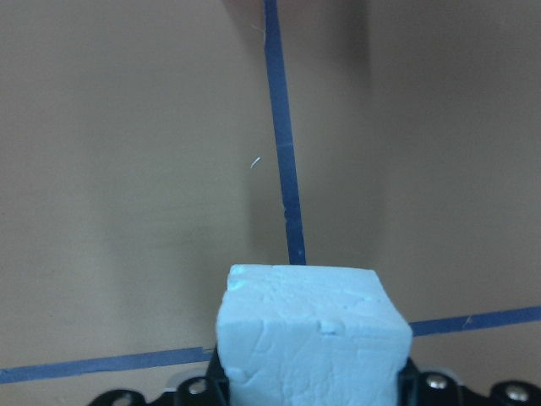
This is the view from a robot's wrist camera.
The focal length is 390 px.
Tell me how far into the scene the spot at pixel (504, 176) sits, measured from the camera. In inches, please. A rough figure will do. 9 in
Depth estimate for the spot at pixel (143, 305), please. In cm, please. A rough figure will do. 24 cm
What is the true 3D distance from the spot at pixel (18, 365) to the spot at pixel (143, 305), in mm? 90 mm
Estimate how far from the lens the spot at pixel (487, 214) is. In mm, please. 233 mm
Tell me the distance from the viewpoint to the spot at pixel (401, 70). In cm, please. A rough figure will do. 22 cm
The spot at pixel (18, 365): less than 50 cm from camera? Yes
